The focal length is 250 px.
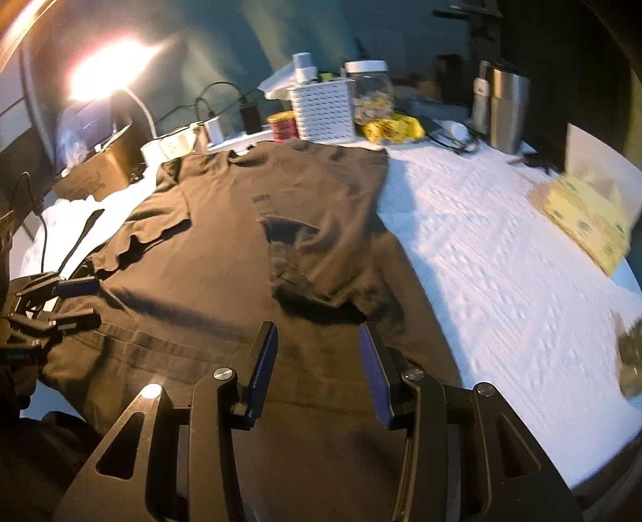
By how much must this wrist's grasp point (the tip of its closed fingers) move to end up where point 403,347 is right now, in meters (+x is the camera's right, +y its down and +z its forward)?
(0.052, 0.016, 0.013)

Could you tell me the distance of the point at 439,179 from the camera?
0.27m

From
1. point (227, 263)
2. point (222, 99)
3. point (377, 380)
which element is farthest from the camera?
point (222, 99)

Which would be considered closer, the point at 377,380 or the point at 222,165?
the point at 377,380

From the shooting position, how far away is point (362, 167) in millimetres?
273

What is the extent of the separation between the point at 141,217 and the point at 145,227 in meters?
0.03

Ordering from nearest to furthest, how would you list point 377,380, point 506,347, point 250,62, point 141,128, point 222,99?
point 377,380 → point 506,347 → point 250,62 → point 222,99 → point 141,128

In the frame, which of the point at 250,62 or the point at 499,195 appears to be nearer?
the point at 499,195

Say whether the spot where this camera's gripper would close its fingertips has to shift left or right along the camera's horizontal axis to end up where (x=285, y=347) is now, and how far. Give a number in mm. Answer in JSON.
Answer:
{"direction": "left", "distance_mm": 22}

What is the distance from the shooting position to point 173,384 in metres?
0.14

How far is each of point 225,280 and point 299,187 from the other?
145 mm

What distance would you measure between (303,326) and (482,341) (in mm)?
125

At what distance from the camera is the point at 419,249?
0.20m

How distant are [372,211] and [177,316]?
0.640 ft

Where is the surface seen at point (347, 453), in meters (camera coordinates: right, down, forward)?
(0.016, 0.102, 0.103)

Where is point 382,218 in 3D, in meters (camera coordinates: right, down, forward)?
(0.063, -0.043, 0.235)

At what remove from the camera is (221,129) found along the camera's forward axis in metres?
0.45

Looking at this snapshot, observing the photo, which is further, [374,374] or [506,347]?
[506,347]

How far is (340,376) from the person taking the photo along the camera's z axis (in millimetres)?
138

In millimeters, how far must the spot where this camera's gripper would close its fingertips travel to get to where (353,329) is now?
39

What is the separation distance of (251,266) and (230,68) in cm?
44.0

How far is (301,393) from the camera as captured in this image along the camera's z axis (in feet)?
0.43

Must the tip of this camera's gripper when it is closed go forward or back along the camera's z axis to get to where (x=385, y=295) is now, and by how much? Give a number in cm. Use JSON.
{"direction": "forward", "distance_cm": 3.3}

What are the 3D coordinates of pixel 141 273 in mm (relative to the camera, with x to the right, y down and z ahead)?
(-209, 13, 240)

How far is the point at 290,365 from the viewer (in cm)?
14.7

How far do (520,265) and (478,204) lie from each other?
0.09 metres

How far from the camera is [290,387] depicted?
0.445 ft
